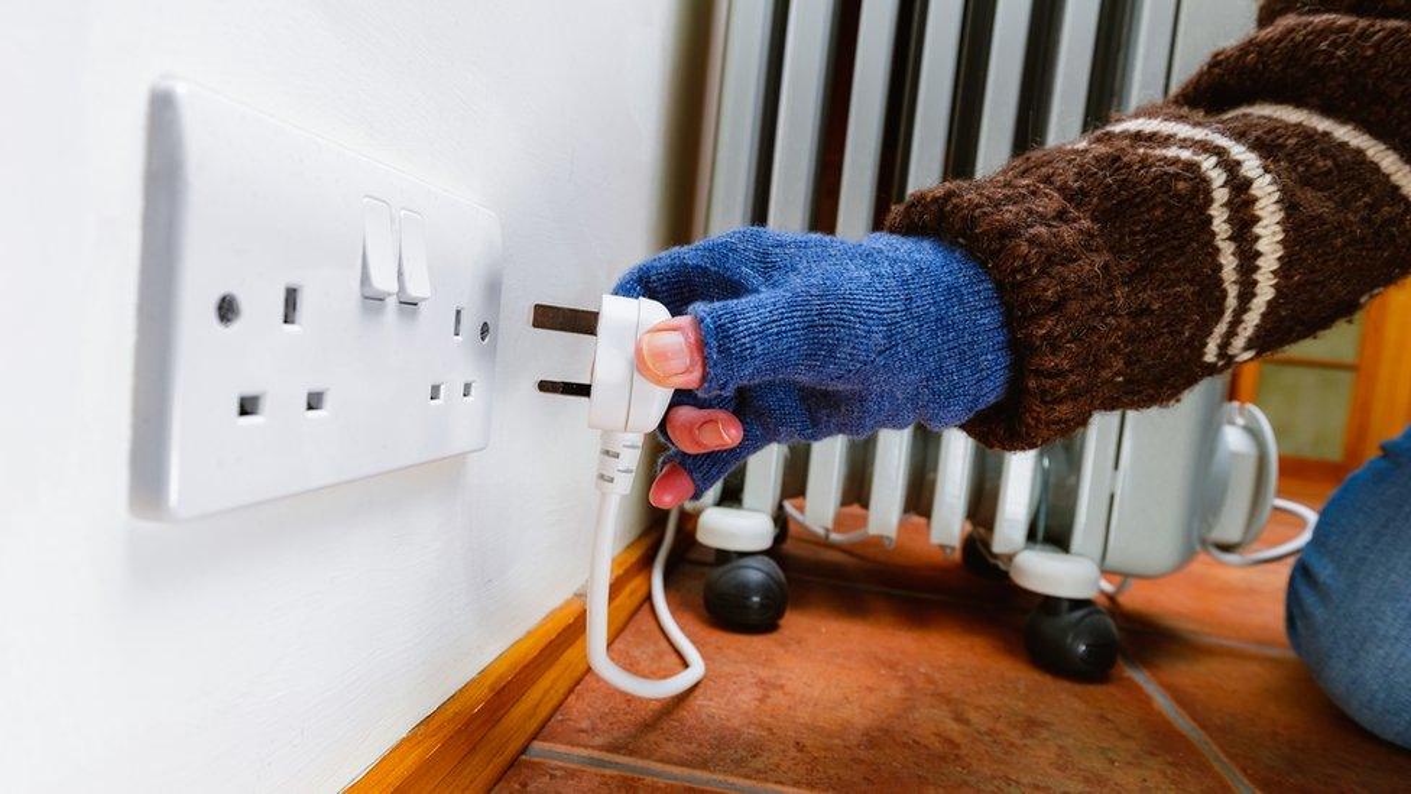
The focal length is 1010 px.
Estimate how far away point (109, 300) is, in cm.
20.1
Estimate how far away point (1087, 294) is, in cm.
34.7
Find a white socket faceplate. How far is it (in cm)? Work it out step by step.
Pixel: (297, 311)
Endpoints: (214, 94), (357, 476)
Size in pixels = sqrt((357 - 214)**2 + (476 - 94)**2) = 408 px
Physical size ~ 9.6 cm
Distance from the camera = focal length * physical size / size in pixels = 1010 * 9.6 / 408 = 23.8 cm
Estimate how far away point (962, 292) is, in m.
0.352
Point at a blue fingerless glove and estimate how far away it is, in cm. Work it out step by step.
Pixel: (830, 336)
Endpoints: (616, 289), (1006, 342)
Size in pixels = sqrt((1006 - 616)**2 + (342 - 289)**2) = 394 px
Physical size ~ 13.7 cm
Distance from the camera = focal length * physical size / size in pixels = 1010 * 13.7 / 394 = 35.1 cm
